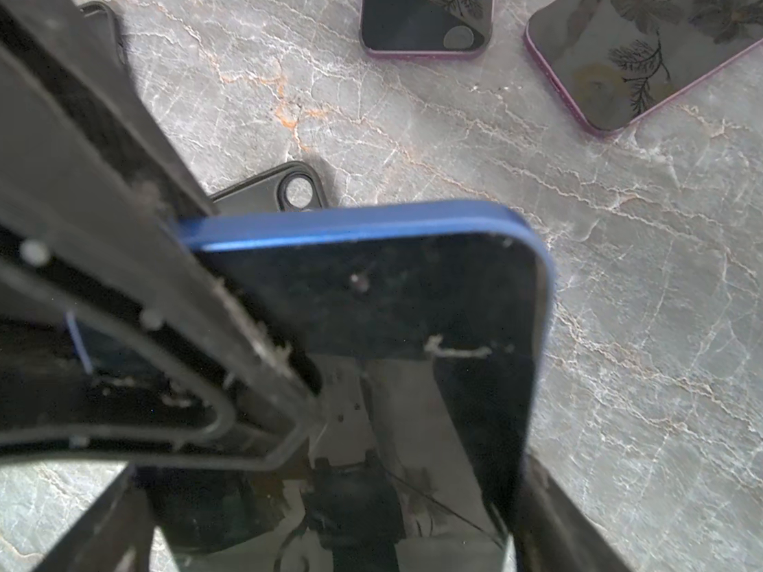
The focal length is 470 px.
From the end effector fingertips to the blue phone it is 1.2 centimetres.
